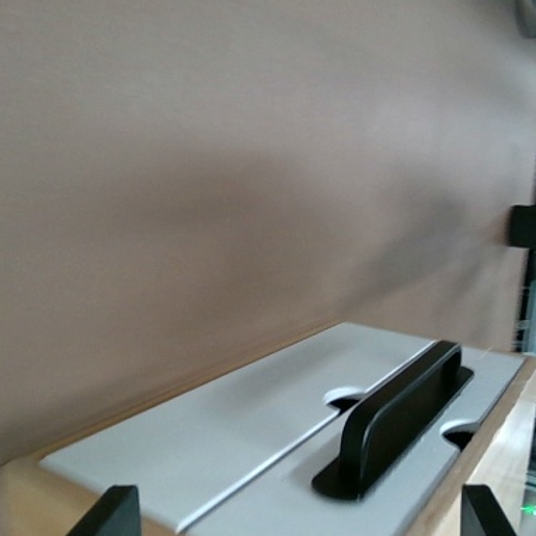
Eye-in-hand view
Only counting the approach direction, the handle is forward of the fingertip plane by 142 millimeters.
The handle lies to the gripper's right.
